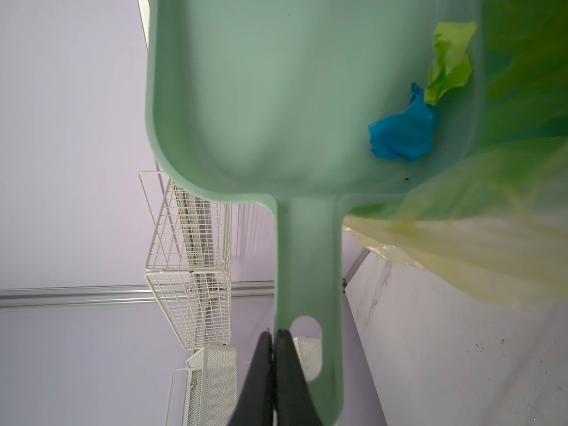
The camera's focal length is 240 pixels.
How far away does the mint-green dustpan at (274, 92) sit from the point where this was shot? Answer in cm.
About 13.1 cm
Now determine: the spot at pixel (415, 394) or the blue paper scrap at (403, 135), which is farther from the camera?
The spot at pixel (415, 394)
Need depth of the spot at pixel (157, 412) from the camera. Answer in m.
About 0.476 m
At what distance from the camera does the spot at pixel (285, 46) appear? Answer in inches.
About 5.1 in
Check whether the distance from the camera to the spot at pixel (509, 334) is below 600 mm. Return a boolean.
True
